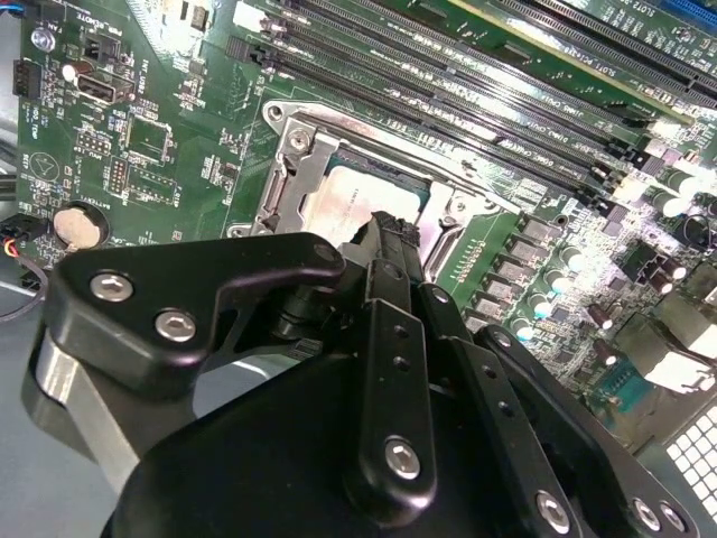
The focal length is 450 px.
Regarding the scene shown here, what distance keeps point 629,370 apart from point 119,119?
0.26m

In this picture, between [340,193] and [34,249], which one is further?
[34,249]

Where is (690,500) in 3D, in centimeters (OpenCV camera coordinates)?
(13.7, 9.6, 18.0)

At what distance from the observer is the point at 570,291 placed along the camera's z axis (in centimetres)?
20.3

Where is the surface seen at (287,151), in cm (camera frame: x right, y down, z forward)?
(-2.7, -4.5, 17.2)

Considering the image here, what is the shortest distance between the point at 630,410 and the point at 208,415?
226mm

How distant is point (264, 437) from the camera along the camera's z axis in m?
0.06

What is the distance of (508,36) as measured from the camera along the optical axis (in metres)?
0.13

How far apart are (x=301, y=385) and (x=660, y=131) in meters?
0.15

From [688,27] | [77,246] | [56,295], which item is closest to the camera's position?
[56,295]

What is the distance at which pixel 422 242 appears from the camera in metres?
0.19

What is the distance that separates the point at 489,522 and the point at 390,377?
0.03 metres

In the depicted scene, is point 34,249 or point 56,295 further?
point 34,249

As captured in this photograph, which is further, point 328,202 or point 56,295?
point 328,202

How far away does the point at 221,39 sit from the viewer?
0.524 feet

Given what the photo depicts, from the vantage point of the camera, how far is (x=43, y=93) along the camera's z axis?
0.562 feet

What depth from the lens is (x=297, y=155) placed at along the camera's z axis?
0.570ft

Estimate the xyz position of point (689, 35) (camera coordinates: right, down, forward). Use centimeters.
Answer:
(11.6, -8.1, 15.4)

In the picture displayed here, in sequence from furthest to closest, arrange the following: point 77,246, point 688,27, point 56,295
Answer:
point 77,246 > point 688,27 > point 56,295

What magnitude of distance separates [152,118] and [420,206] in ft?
0.37

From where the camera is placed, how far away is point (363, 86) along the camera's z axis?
0.16 meters

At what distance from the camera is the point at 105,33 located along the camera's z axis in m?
0.16

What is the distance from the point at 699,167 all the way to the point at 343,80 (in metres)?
0.14
